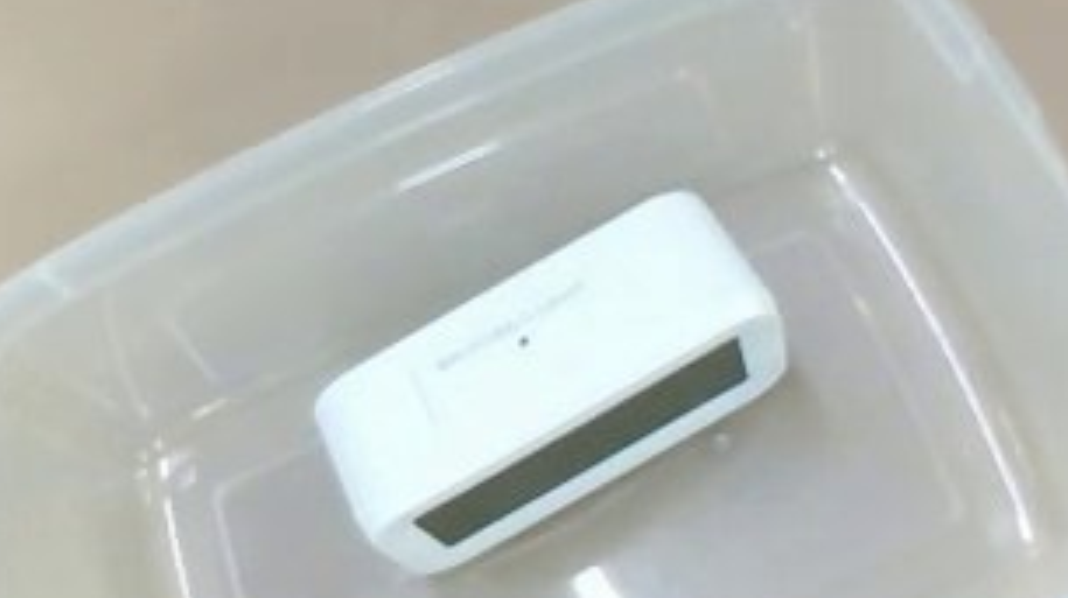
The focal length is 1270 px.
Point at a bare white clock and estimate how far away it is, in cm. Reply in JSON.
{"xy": [548, 379], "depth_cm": 35.2}
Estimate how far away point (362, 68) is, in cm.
49.3
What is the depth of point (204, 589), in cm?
43.0
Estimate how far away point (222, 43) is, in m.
0.514
